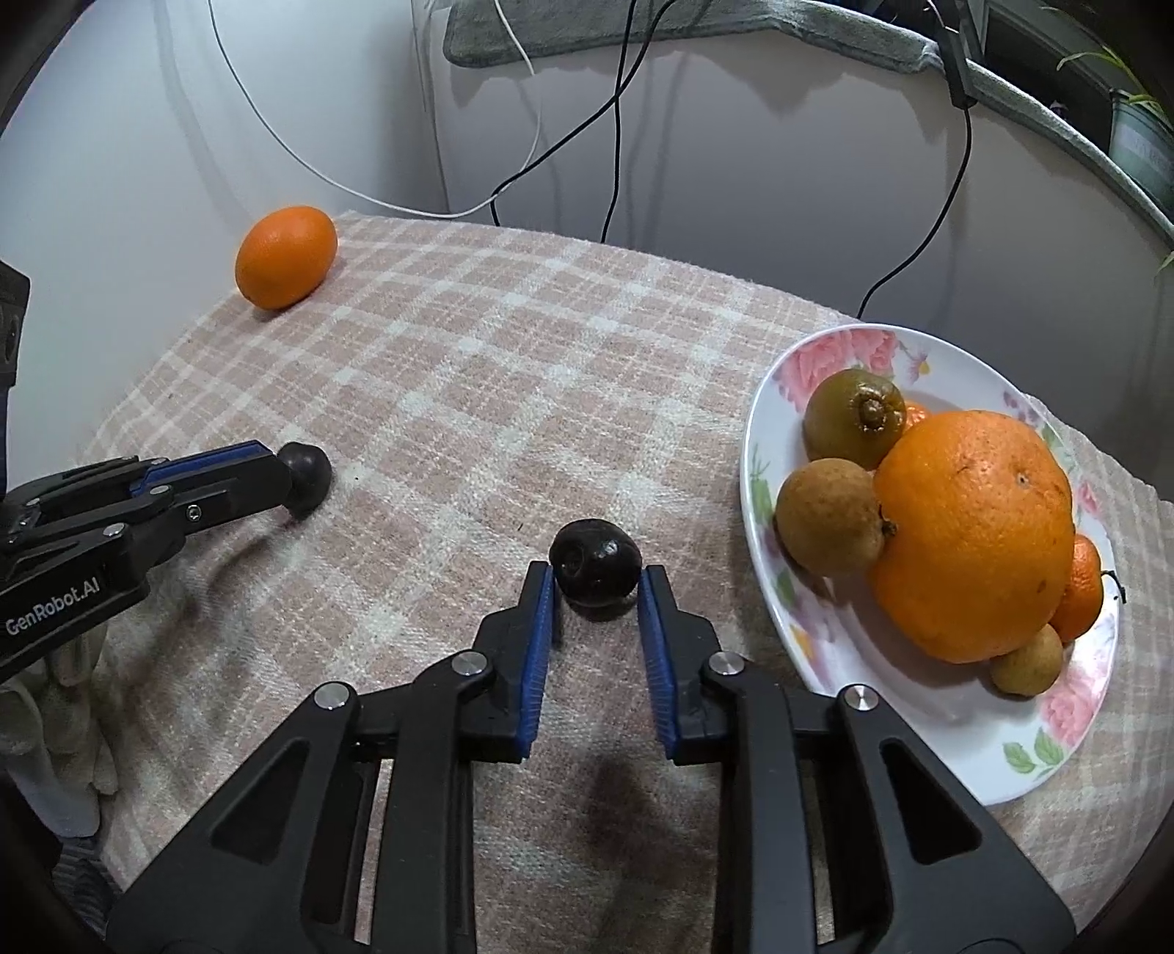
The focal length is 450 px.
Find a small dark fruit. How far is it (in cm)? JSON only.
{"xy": [596, 561], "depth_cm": 11.1}
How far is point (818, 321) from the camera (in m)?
0.207
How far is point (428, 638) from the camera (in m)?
0.118
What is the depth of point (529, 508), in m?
0.144
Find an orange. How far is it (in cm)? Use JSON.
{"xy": [287, 253], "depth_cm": 20.3}
